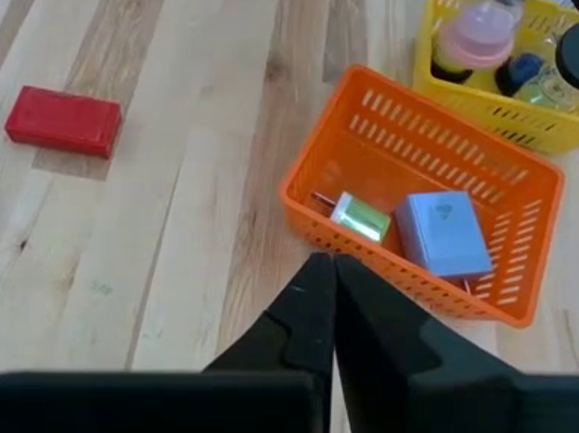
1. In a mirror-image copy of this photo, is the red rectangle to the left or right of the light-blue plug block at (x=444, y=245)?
right
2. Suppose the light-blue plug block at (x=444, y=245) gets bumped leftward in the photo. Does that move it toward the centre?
yes
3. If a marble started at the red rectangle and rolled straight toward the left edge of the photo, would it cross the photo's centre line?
no
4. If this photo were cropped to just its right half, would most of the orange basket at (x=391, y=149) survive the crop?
yes
